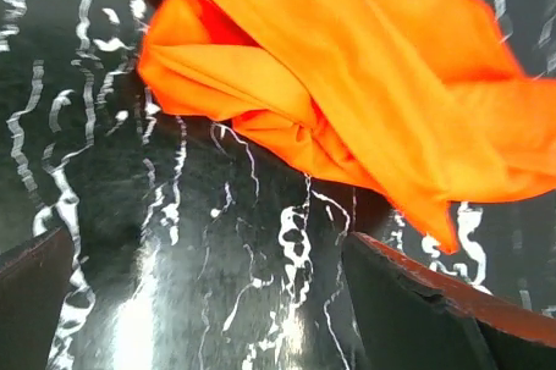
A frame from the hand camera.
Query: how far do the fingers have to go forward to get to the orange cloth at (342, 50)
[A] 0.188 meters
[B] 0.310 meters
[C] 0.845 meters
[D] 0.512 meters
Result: [A]
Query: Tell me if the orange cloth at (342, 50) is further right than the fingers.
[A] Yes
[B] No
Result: [A]
